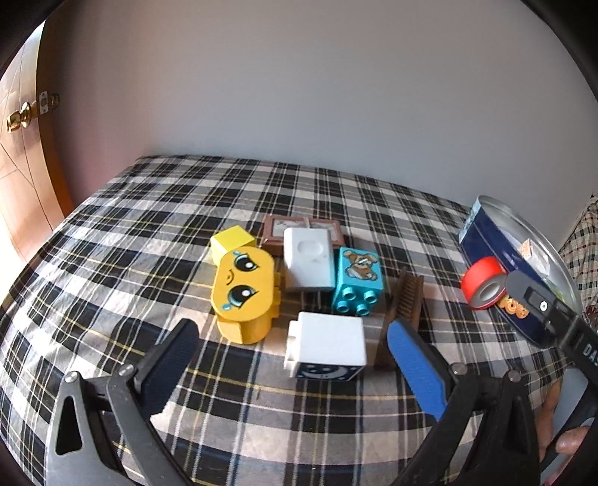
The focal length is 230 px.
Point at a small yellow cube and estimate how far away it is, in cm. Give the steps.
Position in the image: (230, 241)
Endpoints: (210, 253), (248, 232)
Apparent size = √((248 - 210)² + (253 - 232)²) = 43 px
Physical size ≈ 3.5 cm
Depth = focal length × physical size / apparent size = 230 × 3.5 / 43 = 18.7 cm
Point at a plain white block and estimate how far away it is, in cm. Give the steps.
Position in the image: (308, 262)
Endpoints: (283, 259), (333, 259)
Apparent size = 333 - 283 = 50 px
Physical size ≈ 3.8 cm
Depth = focal length × physical size / apparent size = 230 × 3.8 / 50 = 17.5 cm
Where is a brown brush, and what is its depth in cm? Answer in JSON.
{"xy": [401, 299], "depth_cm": 16.8}
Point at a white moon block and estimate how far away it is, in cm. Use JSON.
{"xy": [324, 346], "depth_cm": 11.5}
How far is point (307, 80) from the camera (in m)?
0.288
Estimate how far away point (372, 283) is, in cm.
15.3
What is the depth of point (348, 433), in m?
0.103
